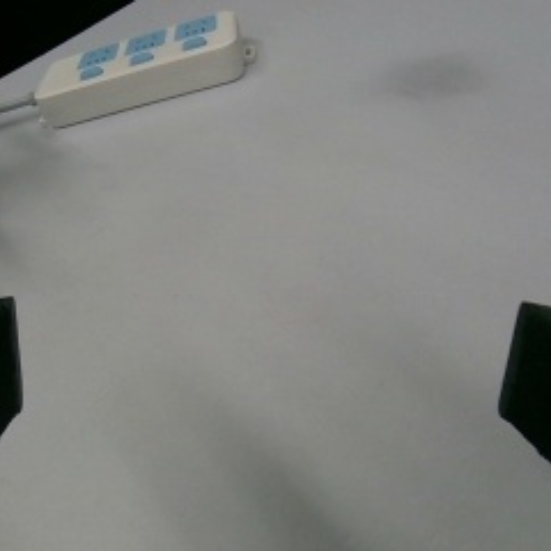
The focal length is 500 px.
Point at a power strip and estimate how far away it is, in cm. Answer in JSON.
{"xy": [189, 56], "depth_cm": 35.2}
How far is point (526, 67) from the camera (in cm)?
27.2
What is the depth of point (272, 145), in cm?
29.5
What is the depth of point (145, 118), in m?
0.364
